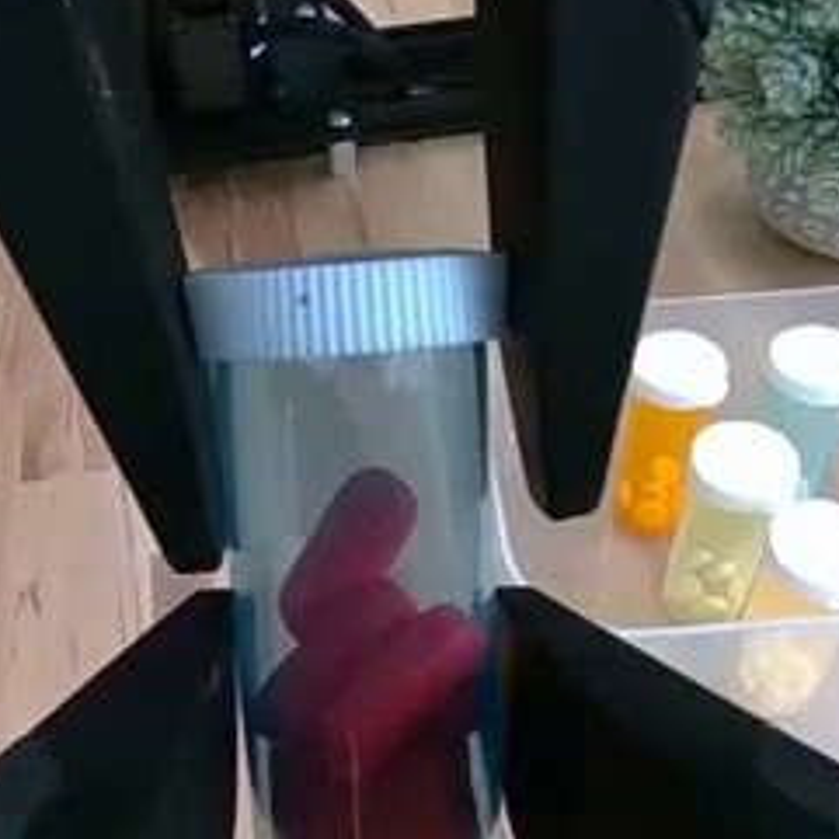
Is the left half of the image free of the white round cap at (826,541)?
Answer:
yes
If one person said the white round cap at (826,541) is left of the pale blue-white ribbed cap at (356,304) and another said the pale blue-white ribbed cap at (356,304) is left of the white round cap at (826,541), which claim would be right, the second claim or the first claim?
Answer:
the second claim
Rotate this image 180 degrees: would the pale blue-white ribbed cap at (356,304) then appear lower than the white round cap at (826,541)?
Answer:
yes
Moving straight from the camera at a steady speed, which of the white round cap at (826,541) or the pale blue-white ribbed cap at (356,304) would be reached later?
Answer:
the white round cap
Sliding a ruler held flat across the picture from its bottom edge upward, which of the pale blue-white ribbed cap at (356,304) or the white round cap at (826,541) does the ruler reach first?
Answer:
the white round cap
